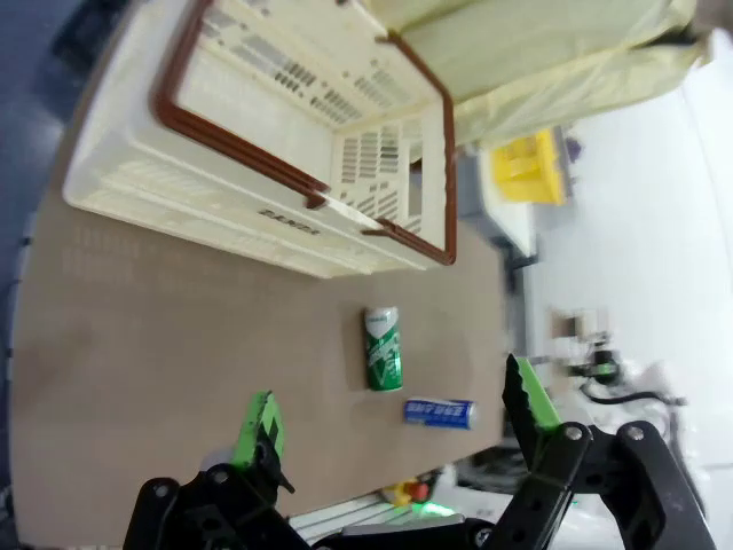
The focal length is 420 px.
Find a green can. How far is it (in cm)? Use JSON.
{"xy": [384, 347], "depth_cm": 63.6}
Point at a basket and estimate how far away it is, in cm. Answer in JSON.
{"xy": [207, 206], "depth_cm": 32.3}
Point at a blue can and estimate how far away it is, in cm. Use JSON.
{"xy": [441, 410], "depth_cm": 69.6}
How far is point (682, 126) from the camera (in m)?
3.360
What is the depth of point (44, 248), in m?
0.291
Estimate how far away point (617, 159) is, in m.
3.864
